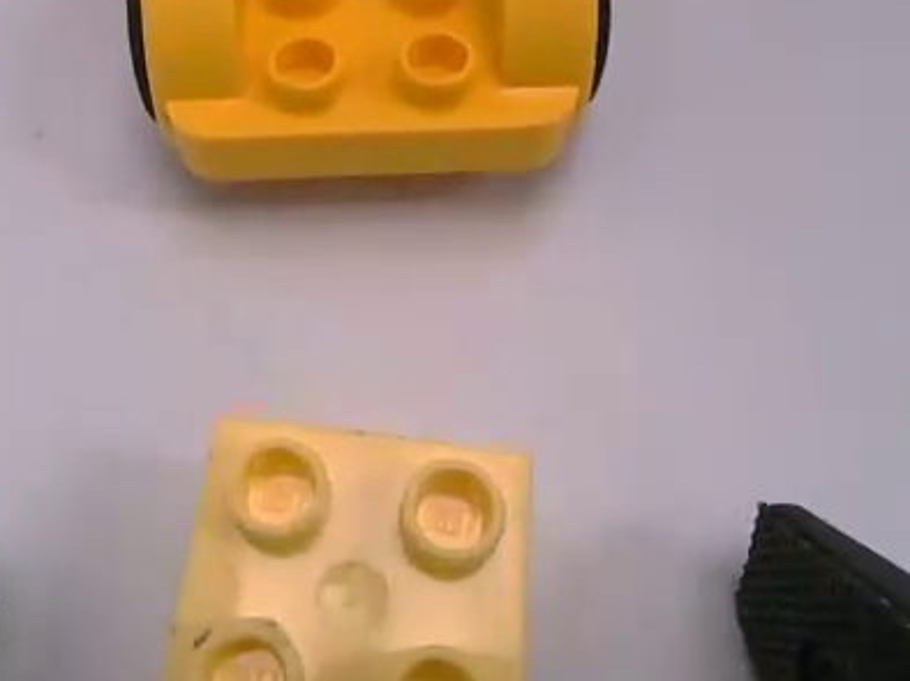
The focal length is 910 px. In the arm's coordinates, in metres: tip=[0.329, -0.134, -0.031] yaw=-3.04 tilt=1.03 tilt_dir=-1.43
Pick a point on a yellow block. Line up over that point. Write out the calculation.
Yellow block: pixel (349, 631)
Spot straight below the gripper: (366, 562)
Gap right in the picture ≈ 0.000 m
Gap up in the picture ≈ -0.009 m
Picture right, in the arm's axes = (cos(yaw), sin(yaw)) = (cos(-3.04), sin(-3.04)) = (-0.995, -0.101)
Picture up, in the arm's axes = (-sin(yaw), cos(yaw)) = (0.101, -0.995)
Move = gap right × picture right + gap up × picture up = 0.000 × (-0.995, -0.101) + (-0.009) × (0.101, -0.995) = (-0.001, 0.009) m
Target = tip + move = (0.329, -0.134) + (-0.001, 0.009) = (0.328, -0.125) m
Distance to move = √((-0.001)² + 0.009²) = 0.009 m
Lined up to begin with (within 0.02 m)? 0.009 < 0.02, so yes
